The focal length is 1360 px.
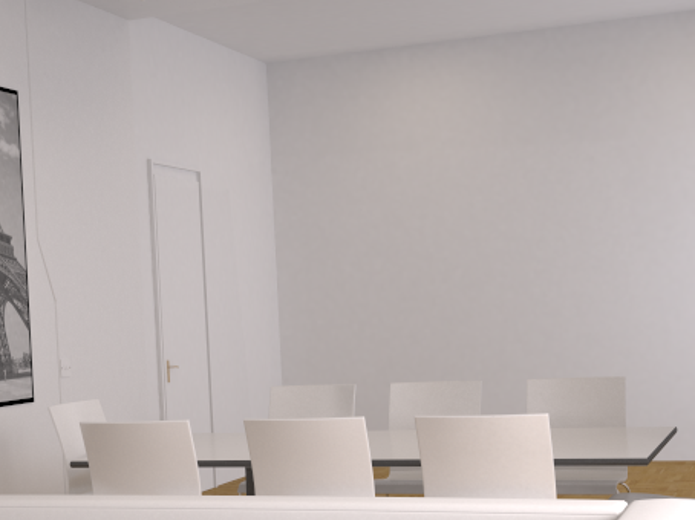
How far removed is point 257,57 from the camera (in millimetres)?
11645

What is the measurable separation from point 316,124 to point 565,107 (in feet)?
6.96

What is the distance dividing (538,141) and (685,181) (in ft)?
3.91

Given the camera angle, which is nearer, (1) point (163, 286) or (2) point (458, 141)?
(1) point (163, 286)

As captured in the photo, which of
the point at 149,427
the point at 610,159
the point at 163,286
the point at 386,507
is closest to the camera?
the point at 386,507

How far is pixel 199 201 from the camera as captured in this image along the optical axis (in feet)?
34.1

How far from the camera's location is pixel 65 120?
820cm

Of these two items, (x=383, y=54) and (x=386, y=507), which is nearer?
(x=386, y=507)

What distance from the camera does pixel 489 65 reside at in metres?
11.3

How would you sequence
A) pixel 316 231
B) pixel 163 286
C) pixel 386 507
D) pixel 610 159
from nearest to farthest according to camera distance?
pixel 386 507, pixel 163 286, pixel 610 159, pixel 316 231

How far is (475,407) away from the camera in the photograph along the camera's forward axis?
6.81 metres

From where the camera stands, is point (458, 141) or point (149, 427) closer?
point (149, 427)

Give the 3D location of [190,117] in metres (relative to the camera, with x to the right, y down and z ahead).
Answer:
(-1.20, -1.09, 10.36)

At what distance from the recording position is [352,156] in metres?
11.7

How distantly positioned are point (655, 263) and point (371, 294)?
7.69 ft

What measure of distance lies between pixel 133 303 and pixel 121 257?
33 cm

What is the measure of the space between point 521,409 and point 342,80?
3171 millimetres

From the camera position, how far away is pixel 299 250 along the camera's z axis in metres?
11.8

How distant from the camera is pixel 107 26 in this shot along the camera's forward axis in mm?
8814

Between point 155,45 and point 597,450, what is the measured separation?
5.60 metres

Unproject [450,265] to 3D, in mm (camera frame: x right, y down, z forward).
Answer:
(853, 49, 11413)

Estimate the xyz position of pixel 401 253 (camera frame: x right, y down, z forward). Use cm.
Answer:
(45, -5, 1155)

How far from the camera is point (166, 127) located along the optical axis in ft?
32.6
